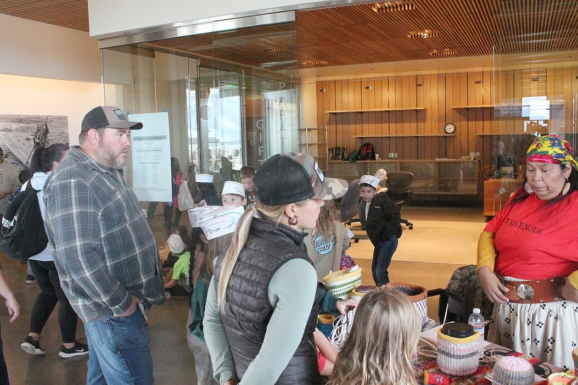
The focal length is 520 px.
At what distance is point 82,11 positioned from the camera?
5841 millimetres

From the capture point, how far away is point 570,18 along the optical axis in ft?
12.5

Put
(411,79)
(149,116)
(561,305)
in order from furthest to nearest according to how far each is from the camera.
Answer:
(411,79) → (149,116) → (561,305)

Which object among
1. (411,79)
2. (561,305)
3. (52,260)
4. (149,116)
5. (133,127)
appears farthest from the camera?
(411,79)

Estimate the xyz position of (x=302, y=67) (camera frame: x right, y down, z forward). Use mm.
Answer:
(301, -2715, 11318)

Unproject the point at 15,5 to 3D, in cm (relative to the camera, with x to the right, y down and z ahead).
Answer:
(-292, -200, 562)

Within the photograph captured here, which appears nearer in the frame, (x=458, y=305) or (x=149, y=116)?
(x=458, y=305)

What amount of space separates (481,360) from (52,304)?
3.64 meters

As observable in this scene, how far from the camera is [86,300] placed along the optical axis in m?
2.42

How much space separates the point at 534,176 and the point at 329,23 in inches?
158

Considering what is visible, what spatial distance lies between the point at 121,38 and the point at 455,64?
9088 millimetres

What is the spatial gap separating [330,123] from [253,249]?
43.2 ft

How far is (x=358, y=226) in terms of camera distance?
1005 cm

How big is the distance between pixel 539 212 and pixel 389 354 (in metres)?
1.40

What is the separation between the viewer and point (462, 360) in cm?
186

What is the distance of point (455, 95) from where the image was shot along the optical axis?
1307cm

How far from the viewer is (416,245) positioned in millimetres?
8239

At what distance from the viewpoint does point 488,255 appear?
8.79 feet

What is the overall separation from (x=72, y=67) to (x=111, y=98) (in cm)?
259

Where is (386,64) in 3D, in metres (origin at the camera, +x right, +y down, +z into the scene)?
(2.25, -2.96, 11.99)

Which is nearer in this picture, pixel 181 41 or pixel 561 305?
pixel 561 305

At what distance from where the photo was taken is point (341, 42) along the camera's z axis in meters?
7.40

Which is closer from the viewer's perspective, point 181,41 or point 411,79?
point 181,41
